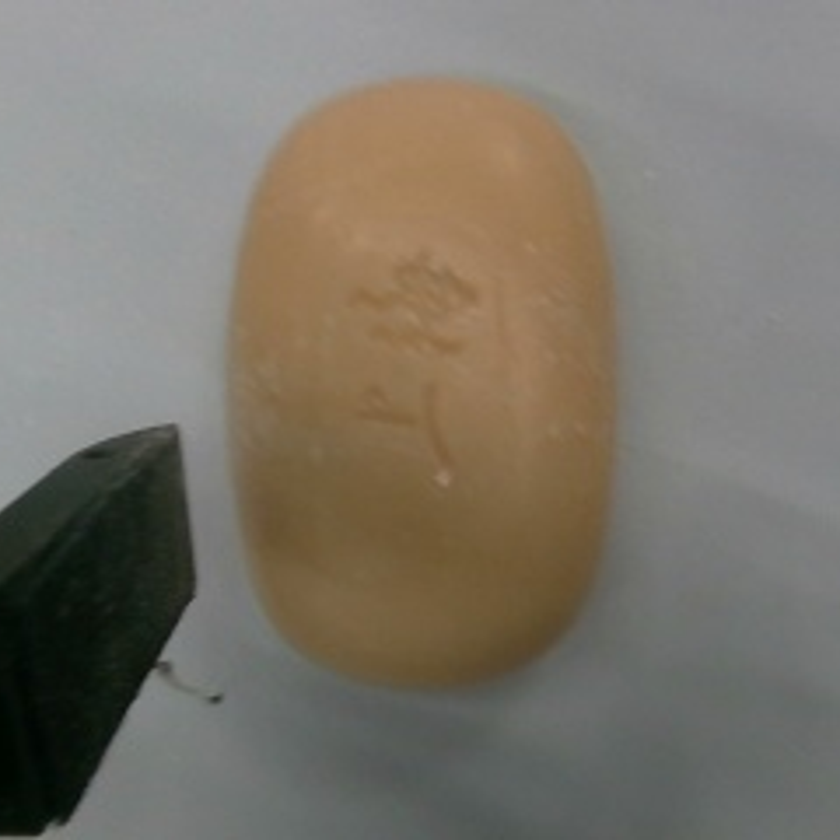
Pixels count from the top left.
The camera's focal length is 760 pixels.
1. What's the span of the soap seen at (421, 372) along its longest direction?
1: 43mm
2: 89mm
2
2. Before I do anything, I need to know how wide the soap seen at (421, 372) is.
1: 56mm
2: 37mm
1
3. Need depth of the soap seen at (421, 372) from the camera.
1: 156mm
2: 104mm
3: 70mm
2
